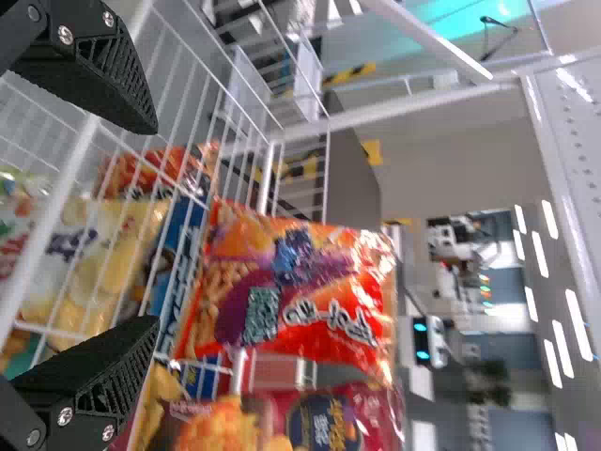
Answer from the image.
Compared with point [331, 31], is point [313, 107] closer to the camera? Return a boolean.
True

Depth estimate for point [248, 34], please. I need it in meters. Leave out the unit.
2.43

If I'm looking through this camera, how far away is point [83, 365] (meters)? Leave out the unit.
0.13

Range to point [242, 326] (meters)? Leave out the unit.
0.34

